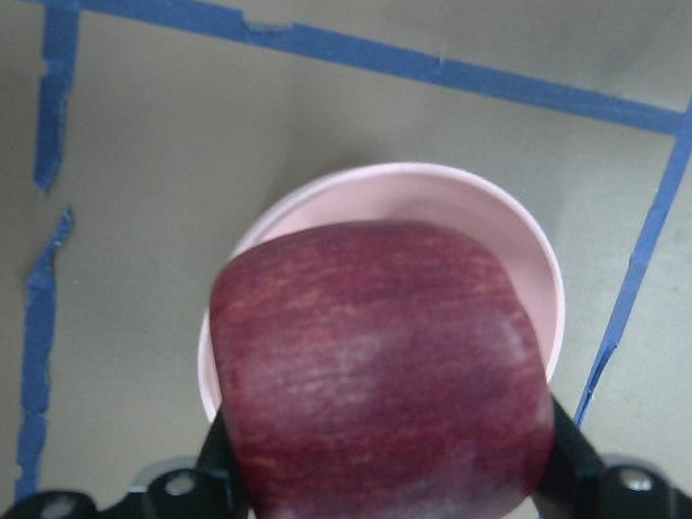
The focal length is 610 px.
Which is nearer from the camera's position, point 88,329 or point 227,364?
point 227,364

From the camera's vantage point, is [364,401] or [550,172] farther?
[550,172]

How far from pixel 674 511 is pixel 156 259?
0.175 meters

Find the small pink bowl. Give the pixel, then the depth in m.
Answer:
[437,184], 0.217 m

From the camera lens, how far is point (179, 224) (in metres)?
0.217

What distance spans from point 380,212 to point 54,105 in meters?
0.112

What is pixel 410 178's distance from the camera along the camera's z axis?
0.700ft

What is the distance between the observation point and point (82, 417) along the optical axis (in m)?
0.229

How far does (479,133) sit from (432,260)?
4.76 inches

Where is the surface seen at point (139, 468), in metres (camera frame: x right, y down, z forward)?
(-0.082, 0.083, 0.242)

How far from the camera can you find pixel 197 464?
4.55 inches

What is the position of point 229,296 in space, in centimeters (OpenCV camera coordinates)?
(-2.5, 0.8, 13.0)

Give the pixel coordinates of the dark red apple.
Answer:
(378, 381)

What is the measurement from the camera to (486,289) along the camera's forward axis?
12.9cm

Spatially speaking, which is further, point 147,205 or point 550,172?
point 550,172

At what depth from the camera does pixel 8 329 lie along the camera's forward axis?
0.697 ft

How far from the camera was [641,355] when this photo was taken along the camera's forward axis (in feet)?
0.952

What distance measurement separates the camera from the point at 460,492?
4.79 inches

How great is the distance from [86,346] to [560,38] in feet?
0.684
